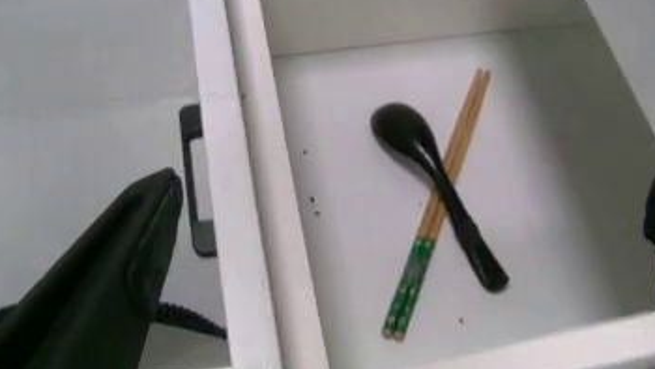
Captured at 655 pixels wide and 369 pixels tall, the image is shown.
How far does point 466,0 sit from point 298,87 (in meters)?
0.147

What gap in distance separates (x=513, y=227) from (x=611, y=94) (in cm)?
15.1

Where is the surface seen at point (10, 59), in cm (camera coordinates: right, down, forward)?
(-48.8, -19.2, 96.6)

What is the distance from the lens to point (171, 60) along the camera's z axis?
37.56 inches

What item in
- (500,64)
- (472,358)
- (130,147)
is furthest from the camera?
(130,147)

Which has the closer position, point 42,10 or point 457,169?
point 457,169

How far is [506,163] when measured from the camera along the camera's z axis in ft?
1.445

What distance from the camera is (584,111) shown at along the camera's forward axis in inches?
18.23

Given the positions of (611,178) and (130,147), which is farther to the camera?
(130,147)

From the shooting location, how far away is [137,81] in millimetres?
938

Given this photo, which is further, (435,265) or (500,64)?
(500,64)

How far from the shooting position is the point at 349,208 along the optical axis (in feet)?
1.404

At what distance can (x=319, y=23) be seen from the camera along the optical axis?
463 millimetres

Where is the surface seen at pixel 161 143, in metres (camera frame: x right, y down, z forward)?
(-0.239, -0.058, 0.888)

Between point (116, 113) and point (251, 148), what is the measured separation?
0.682 m

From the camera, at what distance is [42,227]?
0.832 metres

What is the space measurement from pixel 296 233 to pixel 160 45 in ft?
2.520

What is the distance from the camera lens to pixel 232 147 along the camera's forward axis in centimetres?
25.4

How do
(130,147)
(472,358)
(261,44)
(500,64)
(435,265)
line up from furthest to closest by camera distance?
(130,147) → (500,64) → (435,265) → (261,44) → (472,358)

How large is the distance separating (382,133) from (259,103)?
15.4cm

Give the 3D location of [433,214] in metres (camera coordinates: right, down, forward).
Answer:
(0.073, 0.022, 0.416)

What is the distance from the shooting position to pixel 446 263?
40.3 centimetres

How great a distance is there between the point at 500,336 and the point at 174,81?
70.2cm
